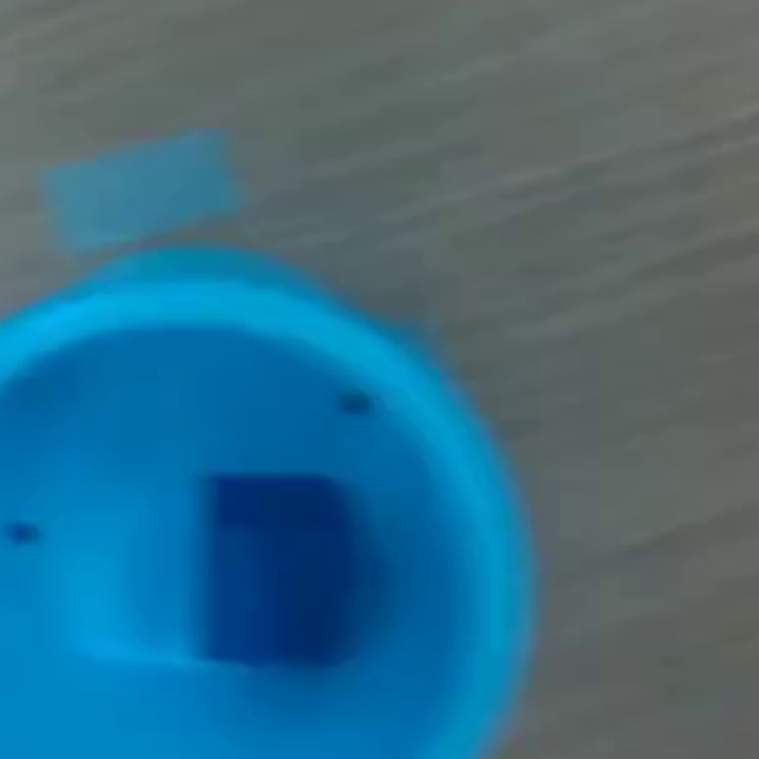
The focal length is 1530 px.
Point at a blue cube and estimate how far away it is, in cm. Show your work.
Position in the image: (277, 571)
Opposite edges: (282, 476), (282, 667)
Span in pixels = 667 − 476 = 191 px
True span ≈ 3.6 cm
Distance = focal length × true span ÷ span in pixels = 1530 × 3.6 ÷ 191 = 28.8 cm
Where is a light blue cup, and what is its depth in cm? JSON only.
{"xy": [182, 594], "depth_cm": 29.3}
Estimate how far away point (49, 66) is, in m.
0.28
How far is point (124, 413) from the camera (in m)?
0.29
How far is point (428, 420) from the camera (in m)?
0.21
